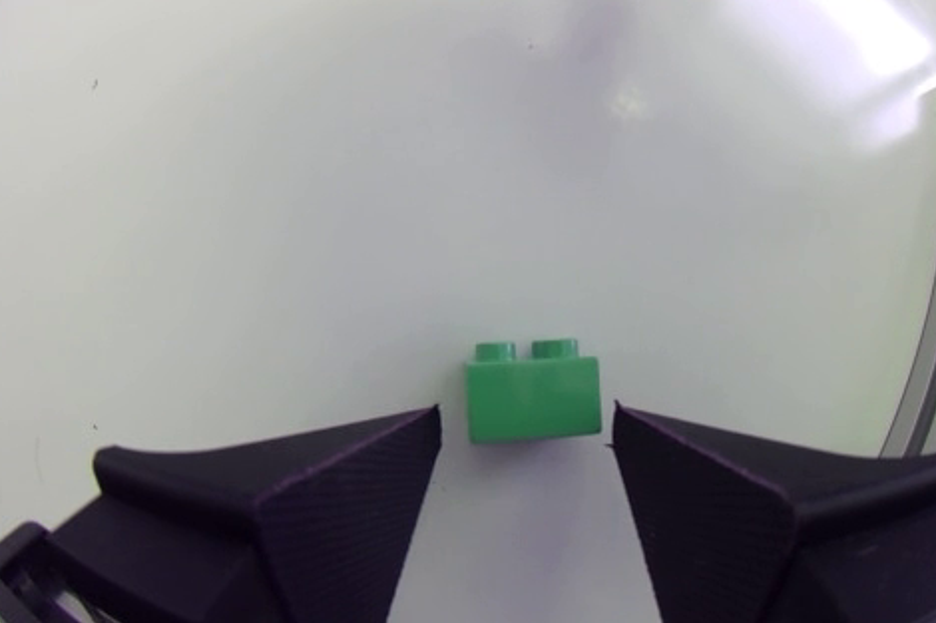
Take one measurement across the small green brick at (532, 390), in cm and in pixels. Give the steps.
Actual size ≈ 3.1 cm
Edge pixels: (467, 394), (598, 387)
Apparent size = sqrt((598 - 467)^2 + (394 - 387)^2) = 131 px
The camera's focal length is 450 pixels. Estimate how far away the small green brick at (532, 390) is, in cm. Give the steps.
Distance = focal length * actual size / apparent size = 450 * 3.1 / 131 = 10.6 cm
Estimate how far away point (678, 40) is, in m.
0.156
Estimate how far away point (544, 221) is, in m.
0.140
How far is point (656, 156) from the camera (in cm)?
14.8
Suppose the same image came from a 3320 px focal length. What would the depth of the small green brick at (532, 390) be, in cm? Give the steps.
Distance = focal length * actual size / apparent size = 3320 * 3.1 / 131 = 78.6 cm
